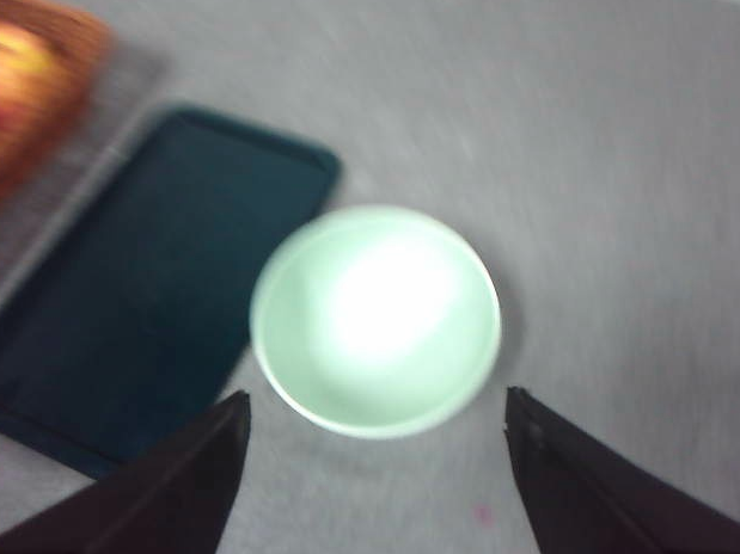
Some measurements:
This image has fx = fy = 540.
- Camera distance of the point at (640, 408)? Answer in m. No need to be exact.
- 0.33 m
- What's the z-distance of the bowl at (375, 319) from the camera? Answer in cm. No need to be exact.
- 36 cm
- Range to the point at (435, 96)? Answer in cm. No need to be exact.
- 45 cm
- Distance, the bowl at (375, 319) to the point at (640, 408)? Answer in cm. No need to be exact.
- 17 cm
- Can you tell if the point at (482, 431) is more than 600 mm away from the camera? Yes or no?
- no
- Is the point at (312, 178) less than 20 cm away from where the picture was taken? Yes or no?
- no
